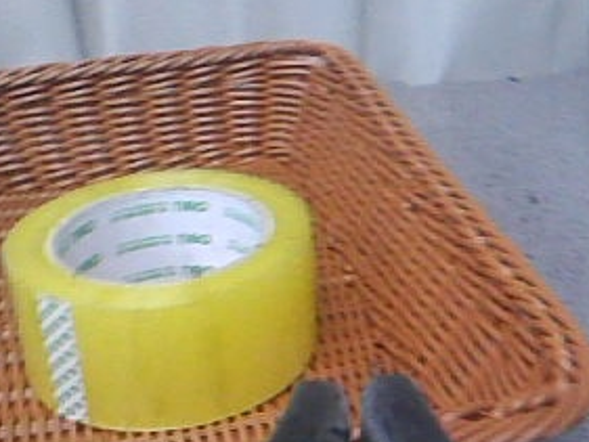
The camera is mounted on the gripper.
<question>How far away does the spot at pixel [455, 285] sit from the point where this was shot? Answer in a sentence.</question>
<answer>The depth is 36.8cm.</answer>
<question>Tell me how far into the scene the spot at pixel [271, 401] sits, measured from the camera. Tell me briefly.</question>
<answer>Maybe 36.9cm.</answer>
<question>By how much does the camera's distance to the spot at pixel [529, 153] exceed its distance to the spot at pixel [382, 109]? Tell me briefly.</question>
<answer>by 11.9cm</answer>
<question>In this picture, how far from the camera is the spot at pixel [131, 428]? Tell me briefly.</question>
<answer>About 35.0cm.</answer>
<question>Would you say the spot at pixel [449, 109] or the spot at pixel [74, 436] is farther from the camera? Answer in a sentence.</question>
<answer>That would be the spot at pixel [449, 109].</answer>
